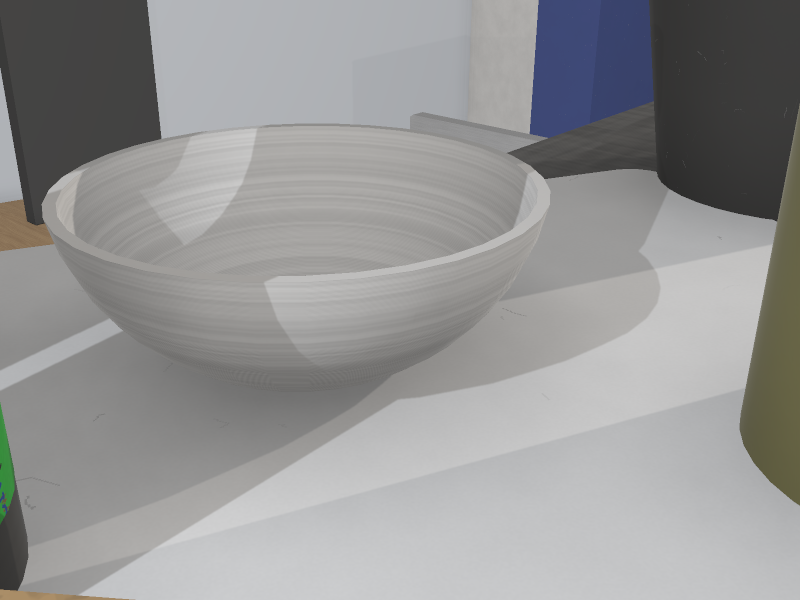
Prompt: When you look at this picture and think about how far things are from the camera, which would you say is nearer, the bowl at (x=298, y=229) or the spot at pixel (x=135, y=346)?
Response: The closer one is the spot at pixel (x=135, y=346).

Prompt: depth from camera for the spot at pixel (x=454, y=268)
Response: 18.0 cm.

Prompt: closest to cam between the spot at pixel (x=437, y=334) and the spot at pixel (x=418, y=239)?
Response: The spot at pixel (x=437, y=334) is the nearer one.

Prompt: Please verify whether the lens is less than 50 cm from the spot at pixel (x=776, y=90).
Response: yes

